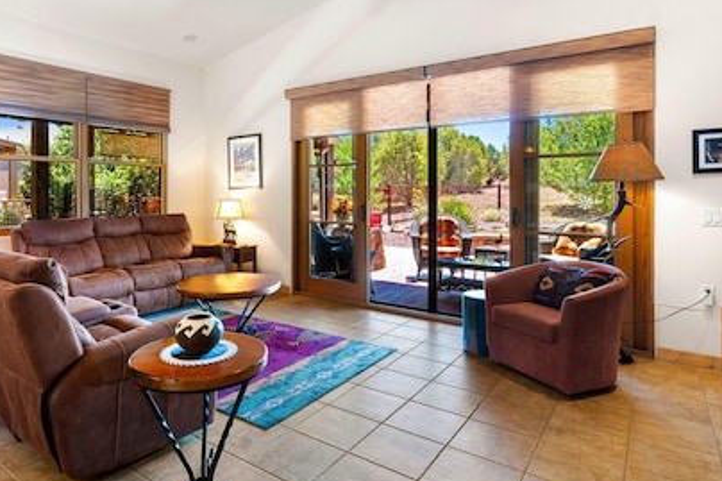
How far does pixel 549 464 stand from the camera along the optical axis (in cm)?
246

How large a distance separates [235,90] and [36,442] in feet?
16.2

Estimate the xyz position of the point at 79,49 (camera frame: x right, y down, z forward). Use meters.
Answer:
(-3.16, -2.15, 4.78)

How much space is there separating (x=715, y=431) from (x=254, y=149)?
16.0 ft

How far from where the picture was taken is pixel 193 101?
20.4 ft

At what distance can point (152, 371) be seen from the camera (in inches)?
64.8

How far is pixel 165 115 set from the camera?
580 cm

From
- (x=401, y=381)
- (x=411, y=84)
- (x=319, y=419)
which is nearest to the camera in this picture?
(x=319, y=419)

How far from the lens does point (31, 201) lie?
183 inches

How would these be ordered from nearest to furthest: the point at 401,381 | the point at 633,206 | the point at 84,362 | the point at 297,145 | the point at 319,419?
the point at 84,362 → the point at 319,419 → the point at 401,381 → the point at 633,206 → the point at 297,145

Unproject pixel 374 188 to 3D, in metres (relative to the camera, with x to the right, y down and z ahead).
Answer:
(0.12, -0.60, 5.34)

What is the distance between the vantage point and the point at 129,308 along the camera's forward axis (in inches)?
137

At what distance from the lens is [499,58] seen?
4.27 m

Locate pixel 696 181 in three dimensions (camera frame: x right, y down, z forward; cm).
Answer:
(237, -45, 378)

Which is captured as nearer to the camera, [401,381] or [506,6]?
[401,381]

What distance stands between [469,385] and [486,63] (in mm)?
2751

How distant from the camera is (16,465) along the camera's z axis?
212 centimetres

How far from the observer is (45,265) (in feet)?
6.29

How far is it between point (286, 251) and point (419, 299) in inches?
64.8

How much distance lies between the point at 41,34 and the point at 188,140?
2.16 m

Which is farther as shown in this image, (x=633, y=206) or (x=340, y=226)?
(x=340, y=226)

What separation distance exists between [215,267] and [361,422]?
10.9 ft
